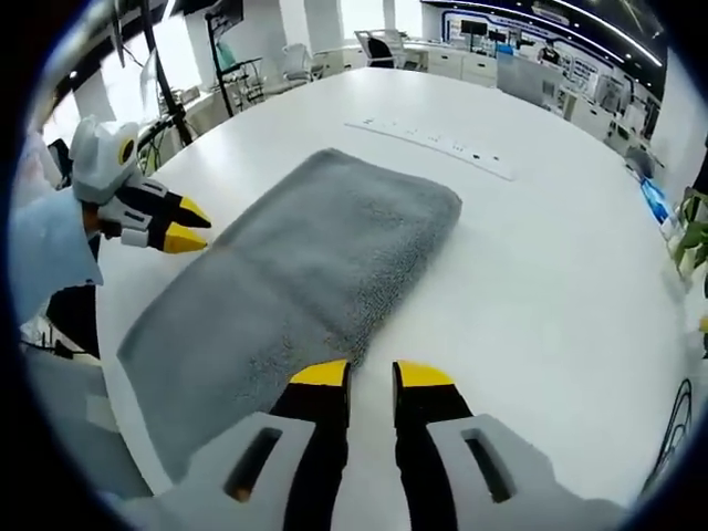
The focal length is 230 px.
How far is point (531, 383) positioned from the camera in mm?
121

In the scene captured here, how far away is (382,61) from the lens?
1.70 metres

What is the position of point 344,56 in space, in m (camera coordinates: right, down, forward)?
(-0.351, -3.461, 2.904)

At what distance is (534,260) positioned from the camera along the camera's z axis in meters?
0.18

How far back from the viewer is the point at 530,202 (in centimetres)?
22.6

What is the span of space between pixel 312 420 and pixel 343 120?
45.2 centimetres

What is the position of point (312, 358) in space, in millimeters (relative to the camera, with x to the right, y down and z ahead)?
(-33, 64, 134)

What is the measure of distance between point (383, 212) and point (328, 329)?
0.10 m

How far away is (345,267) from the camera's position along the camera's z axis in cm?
16.6

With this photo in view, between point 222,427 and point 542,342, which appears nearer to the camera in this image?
point 222,427

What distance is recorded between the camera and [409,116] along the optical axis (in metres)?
0.38

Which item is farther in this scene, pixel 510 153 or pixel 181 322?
pixel 510 153

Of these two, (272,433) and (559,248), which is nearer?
(272,433)

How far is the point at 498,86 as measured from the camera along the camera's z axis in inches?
57.15

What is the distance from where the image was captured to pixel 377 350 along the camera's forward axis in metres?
0.15

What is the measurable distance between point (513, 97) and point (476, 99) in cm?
23.5

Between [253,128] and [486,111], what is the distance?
1.765 feet

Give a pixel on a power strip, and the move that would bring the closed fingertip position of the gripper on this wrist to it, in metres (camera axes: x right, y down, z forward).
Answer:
(431, 143), offset (0.089, -0.226, 0.181)
